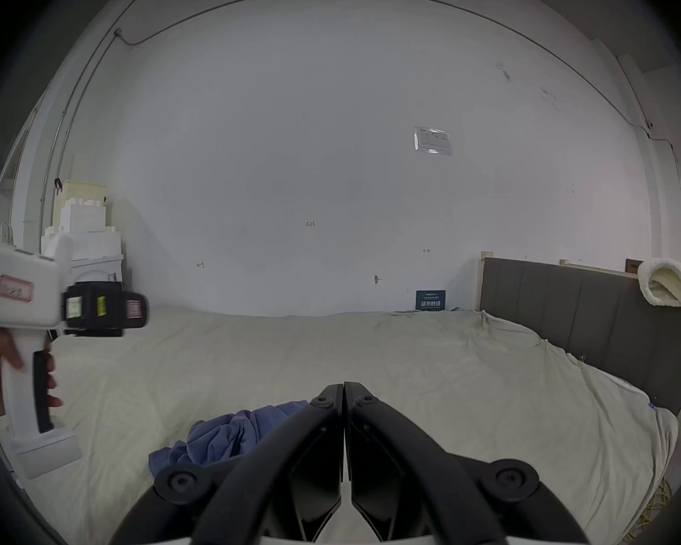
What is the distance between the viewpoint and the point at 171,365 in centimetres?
53.8

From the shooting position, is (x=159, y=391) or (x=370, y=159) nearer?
(x=159, y=391)

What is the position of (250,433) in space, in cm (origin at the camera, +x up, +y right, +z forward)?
(-24.1, -13.9, 27.9)

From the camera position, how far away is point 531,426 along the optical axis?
286 mm

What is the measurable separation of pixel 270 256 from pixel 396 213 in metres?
0.686

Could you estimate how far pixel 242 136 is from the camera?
1.102 meters

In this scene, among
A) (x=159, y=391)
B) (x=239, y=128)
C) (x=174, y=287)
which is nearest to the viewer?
(x=159, y=391)

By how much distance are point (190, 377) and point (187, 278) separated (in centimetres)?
87.8

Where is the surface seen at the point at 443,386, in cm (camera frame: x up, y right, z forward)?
(-27.8, 25.2, 48.8)

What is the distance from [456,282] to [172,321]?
1503mm

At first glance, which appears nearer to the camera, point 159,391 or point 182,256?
point 159,391

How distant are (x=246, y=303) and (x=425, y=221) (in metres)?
1.051

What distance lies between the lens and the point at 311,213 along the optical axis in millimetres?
1153

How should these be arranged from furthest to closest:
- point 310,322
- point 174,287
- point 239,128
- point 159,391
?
point 174,287, point 239,128, point 310,322, point 159,391

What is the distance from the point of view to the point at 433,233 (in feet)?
3.830

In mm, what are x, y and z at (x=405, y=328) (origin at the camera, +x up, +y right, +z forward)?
(-229, 265, 906)

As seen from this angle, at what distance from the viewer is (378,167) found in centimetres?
113.0

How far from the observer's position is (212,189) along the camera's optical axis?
3.711 ft

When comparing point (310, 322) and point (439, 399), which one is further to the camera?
point (310, 322)

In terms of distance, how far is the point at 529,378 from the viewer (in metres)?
0.435

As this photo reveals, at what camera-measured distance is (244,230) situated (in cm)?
115.7

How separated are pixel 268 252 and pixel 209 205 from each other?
453 millimetres

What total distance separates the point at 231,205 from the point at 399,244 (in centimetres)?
92.6
